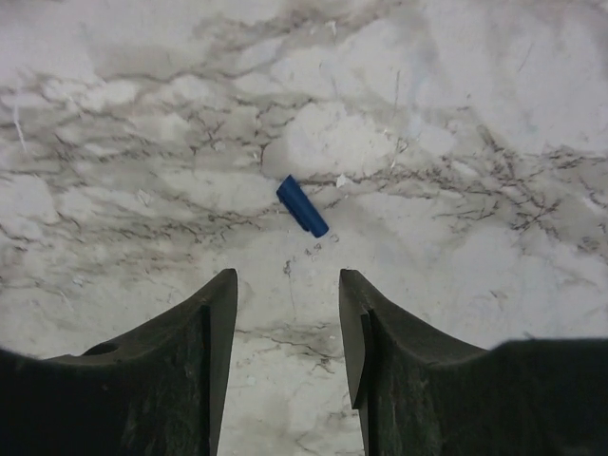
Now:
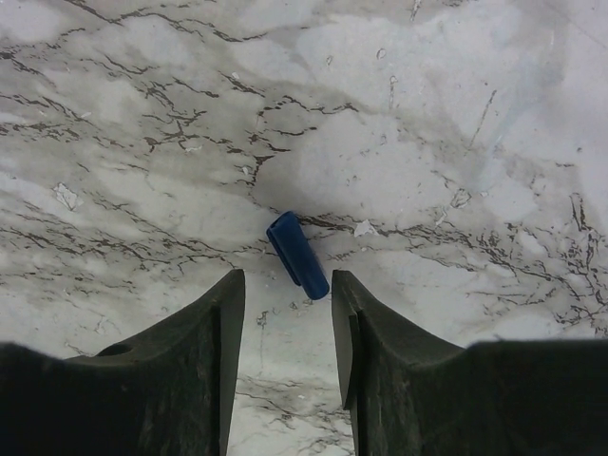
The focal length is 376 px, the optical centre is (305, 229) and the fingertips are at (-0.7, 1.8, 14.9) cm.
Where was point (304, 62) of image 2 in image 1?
[278, 80]
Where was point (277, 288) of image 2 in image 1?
[293, 239]
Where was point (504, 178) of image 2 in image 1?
[426, 125]
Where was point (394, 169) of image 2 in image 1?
[350, 134]
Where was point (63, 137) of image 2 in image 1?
[140, 157]
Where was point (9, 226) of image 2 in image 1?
[108, 226]
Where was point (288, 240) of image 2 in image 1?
[293, 199]
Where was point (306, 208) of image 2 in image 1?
[299, 173]
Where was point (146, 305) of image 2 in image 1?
[202, 272]
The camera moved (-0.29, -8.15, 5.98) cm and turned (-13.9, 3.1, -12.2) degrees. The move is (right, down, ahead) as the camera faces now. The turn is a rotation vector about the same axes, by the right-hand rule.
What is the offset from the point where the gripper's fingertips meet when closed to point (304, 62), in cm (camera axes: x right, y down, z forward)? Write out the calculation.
Same point in image 1: (278, 80)
Lens distortion: small
Without the rotation = (278, 80) rotated by (13.9, -3.1, 12.2) degrees = (300, -45)
Parallax in y = -45 - 62 = -107 px
Pixels from centre = -45 - 229 = -274 px
Depth = (focal length · move down - pixels from centre · move ahead) / parallax = (376 · (-8.15) - (-274) · 5.98) / (-107) = (-3064.4 - (-1638.52)) / (-107) = -1425.88 / (-107) = 13.3 cm
Right of the camera = (x - centre x) · depth / focal length = (304 - 305) · 13.3 / 376 = 0.0 cm
Down from the camera = (y - centre y) · depth / focal length = (62 - 229) · 13.3 / 376 = -5.9 cm
Offset = (right, down, depth) - fingertips = (0.0, -5.9, 13.3) - (-0.7, 1.8, 14.9) = (0.7, -7.7, -1.6) cm
Would closing now pinch that exact spot? no
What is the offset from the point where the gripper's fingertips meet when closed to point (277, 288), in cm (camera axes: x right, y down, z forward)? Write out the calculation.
Same point in image 1: (293, 239)
Lens distortion: small
Without the rotation = (293, 239) rotated by (13.9, -3.1, 12.2) degrees = (280, 142)
Parallax in y = 142 - 288 = -146 px
Pixels from centre = 142 - 229 = -87 px
Depth = (focal length · move down - pixels from centre · move ahead) / parallax = (376 · (-8.15) - (-87) · 5.98) / (-146) = (-3064.4 - (-520.26)) / (-146) = -2544.14 / (-146) = 17.4 cm
Right of the camera = (x - centre x) · depth / focal length = (277 - 305) · 17.4 / 376 = -1.3 cm
Down from the camera = (y - centre y) · depth / focal length = (288 - 229) · 17.4 / 376 = 2.7 cm
Offset = (right, down, depth) - fingertips = (-1.3, 2.7, 17.4) - (-0.7, 1.8, 14.9) = (-0.6, 0.9, 2.5) cm
Would closing now pinch that exact spot? no
